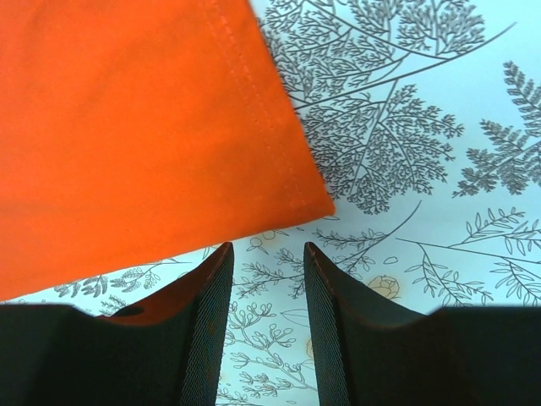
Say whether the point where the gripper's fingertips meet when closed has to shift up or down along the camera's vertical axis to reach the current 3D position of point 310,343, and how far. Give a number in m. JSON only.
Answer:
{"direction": "down", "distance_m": 0.066}

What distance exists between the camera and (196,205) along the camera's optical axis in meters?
0.171

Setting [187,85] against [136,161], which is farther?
[136,161]

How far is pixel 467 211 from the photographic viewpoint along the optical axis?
14.6cm

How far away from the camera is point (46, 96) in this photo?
0.157 metres

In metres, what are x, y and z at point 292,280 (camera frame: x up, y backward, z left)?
(-0.041, -0.185, -0.012)

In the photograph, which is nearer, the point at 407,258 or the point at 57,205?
the point at 407,258

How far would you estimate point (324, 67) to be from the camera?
12.9 centimetres

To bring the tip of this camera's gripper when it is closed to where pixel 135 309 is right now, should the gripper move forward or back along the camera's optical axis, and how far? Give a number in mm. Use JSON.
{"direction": "back", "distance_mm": 75}

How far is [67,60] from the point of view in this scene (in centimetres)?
14.6

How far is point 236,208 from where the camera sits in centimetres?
16.7

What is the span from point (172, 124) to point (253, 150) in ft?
0.127

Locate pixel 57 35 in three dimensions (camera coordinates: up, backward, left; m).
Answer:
(0.074, -0.142, 0.092)

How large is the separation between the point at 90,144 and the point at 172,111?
2.00 inches

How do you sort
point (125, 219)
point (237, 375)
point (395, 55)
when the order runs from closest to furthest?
1. point (395, 55)
2. point (125, 219)
3. point (237, 375)

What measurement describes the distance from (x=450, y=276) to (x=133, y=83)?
17.6 cm

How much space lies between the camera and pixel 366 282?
0.176 metres

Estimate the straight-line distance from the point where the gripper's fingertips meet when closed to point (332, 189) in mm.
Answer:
40

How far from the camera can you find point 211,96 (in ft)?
0.467

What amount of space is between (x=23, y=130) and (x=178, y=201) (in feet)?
0.287

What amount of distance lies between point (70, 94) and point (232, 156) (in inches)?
3.22

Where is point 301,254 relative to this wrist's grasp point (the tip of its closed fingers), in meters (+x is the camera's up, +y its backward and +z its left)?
(-0.006, -0.026, -0.017)

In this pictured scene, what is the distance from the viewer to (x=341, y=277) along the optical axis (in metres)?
0.101

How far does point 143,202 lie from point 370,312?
140mm

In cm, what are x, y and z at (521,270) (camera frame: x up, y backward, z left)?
(-3.0, -15.5, -11.9)

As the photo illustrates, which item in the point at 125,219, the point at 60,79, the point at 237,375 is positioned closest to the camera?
the point at 60,79
